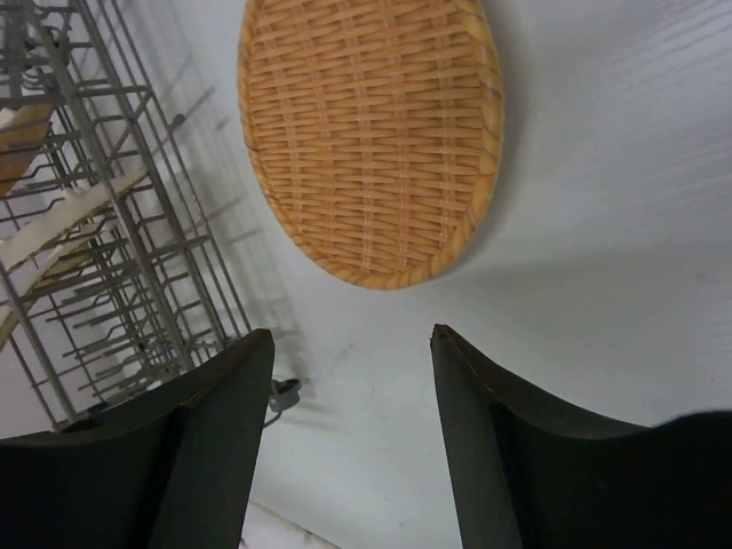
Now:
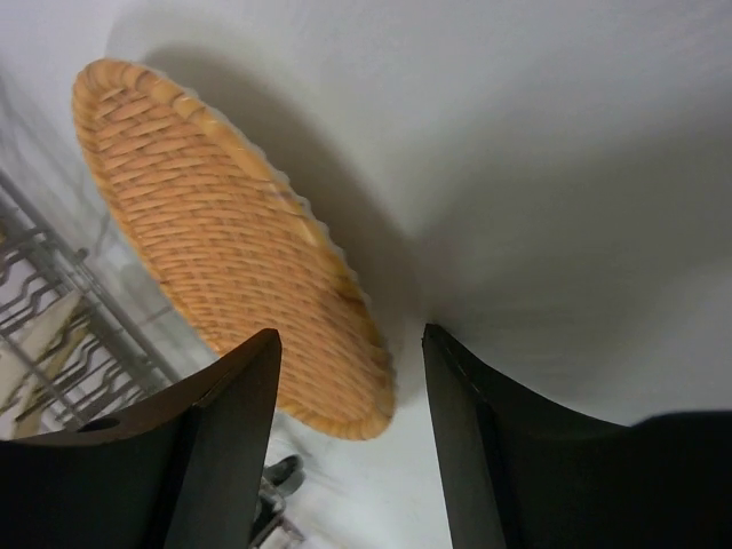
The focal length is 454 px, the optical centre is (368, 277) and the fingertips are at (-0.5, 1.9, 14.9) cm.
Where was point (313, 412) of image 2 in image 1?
[371, 270]
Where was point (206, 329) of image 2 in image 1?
[278, 200]
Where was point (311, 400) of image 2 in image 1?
[372, 260]
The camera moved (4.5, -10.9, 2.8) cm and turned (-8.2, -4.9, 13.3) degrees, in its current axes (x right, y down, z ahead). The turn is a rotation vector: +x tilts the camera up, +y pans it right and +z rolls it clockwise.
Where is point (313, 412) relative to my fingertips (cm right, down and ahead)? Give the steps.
In image 1: (371, 270)
Lens distortion: small
With the camera's turn undone = (371, 270) rotated by (8.2, 4.9, -13.3) degrees = (401, 200)
Shift in y = 200 − 412 = -212 px
Pixels from centre = 200 − 277 = -77 px
Depth = (focal length × move down − pixels from centre × move ahead) ÷ shift = (454 × (-10.9) − (-77) × 2.8) ÷ (-212) = (-4948.6 − (-215.6)) ÷ (-212) = -4733 ÷ (-212) = 22.3 cm
Right of the camera = (x − centre x) × depth ÷ focal length = (313 − 368) × 22.3 ÷ 454 = -2.7 cm
Down from the camera = (y − centre y) × depth ÷ focal length = (412 − 277) × 22.3 ÷ 454 = 6.6 cm
From the fingertips = (right, down, depth) − fingertips = (-2.7, 6.6, 22.3) − (-0.5, 1.9, 14.9) = (-2.2, 4.7, 7.4) cm
Between the fingers? no
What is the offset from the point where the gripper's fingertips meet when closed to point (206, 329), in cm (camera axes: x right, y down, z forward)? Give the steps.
In image 1: (278, 200)
Lens distortion: small
With the camera's turn undone = (278, 200) rotated by (8.2, 4.9, -13.3) degrees = (292, 152)
Shift in y = 152 − 329 = -177 px
Pixels from centre = 152 − 277 = -125 px
Depth = (focal length × move down − pixels from centre × move ahead) ÷ shift = (454 × (-10.9) − (-125) × 2.8) ÷ (-177) = (-4948.6 − (-350)) ÷ (-177) = -4598.6 ÷ (-177) = 26.0 cm
Right of the camera = (x − centre x) × depth ÷ focal length = (206 − 368) × 26.0 ÷ 454 = -9.3 cm
Down from the camera = (y − centre y) × depth ÷ focal length = (329 − 277) × 26.0 ÷ 454 = 3.0 cm
From the fingertips = (right, down, depth) − fingertips = (-9.3, 3.0, 26.0) − (-0.5, 1.9, 14.9) = (-8.8, 1.1, 11.1) cm
Between the fingers? no
